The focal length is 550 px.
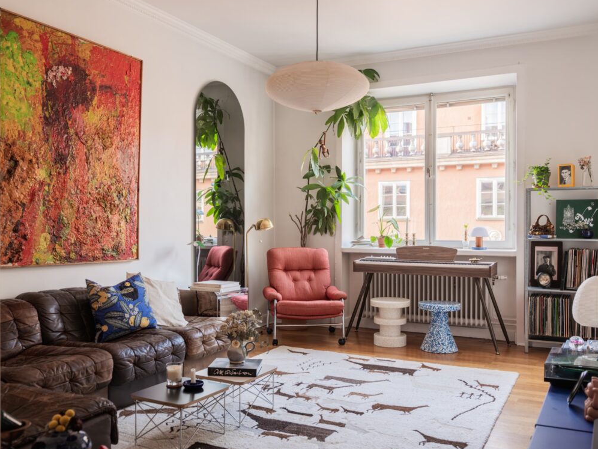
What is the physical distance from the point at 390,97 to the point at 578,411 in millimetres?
4636

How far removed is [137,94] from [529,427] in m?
3.76

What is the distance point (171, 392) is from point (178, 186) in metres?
2.54

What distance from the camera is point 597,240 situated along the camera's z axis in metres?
4.93

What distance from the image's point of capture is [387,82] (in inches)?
239

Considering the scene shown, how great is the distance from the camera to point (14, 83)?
356cm

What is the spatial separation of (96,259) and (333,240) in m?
2.92

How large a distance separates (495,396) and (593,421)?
1528 mm

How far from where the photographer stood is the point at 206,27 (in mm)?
5218

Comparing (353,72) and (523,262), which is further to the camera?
(523,262)

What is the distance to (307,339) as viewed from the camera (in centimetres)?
572

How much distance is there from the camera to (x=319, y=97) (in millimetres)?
4082

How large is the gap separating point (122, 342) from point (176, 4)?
2.81 m

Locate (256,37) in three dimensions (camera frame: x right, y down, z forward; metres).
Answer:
(-0.42, -1.85, 5.48)

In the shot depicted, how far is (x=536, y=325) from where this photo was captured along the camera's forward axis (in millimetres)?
5139

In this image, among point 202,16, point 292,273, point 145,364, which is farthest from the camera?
point 292,273

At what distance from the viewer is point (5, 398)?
7.98 ft

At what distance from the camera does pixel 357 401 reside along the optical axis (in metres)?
3.65

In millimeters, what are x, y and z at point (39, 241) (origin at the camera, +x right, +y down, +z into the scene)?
(-1747, 117, 3726)

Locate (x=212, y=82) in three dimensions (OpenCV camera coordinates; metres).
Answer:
(-0.87, -1.43, 5.57)

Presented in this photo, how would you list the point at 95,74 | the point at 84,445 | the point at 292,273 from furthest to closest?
the point at 292,273
the point at 95,74
the point at 84,445

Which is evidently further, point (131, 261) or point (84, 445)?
point (131, 261)
